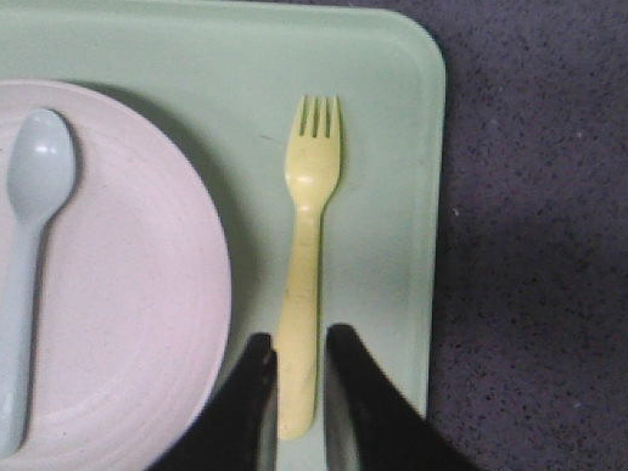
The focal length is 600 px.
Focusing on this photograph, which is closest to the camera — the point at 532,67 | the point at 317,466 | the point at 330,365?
the point at 330,365

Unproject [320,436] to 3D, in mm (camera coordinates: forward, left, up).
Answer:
(272, -3, -89)

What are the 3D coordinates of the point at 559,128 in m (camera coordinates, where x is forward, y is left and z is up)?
(0.289, -0.117, 0.051)

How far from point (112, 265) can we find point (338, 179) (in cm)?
11.5

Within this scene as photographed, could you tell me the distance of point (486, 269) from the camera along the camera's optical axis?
281 mm

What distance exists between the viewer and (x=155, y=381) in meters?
0.272

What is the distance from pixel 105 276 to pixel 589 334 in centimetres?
22.2

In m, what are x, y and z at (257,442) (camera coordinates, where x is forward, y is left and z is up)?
(0.094, 0.009, -0.032)

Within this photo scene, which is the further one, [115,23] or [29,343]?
[115,23]

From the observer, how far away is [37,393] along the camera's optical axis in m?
0.273

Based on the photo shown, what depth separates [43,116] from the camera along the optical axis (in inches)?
10.90

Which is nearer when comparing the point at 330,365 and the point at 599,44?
the point at 330,365

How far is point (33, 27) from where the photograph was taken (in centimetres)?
30.0

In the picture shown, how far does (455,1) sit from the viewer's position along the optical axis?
298 millimetres

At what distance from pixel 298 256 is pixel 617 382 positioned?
15.1 cm

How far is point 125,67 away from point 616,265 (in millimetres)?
252

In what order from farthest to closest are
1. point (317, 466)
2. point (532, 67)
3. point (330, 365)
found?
point (532, 67), point (317, 466), point (330, 365)

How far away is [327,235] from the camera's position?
28.4cm

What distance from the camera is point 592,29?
29.4cm

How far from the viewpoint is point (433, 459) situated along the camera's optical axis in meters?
0.072

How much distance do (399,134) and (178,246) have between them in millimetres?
118

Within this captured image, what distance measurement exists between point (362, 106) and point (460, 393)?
5.55 inches
